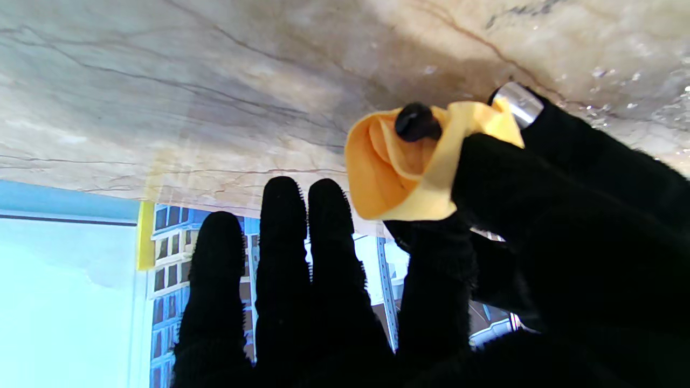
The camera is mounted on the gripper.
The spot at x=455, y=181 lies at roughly 9 centimetres from the camera.
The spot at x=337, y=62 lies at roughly 11 centimetres from the camera.
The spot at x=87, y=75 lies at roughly 11 centimetres from the camera.
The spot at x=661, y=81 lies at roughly 12 centimetres from the camera.
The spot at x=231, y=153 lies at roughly 18 centimetres from the camera.
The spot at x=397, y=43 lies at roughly 10 centimetres from the camera.
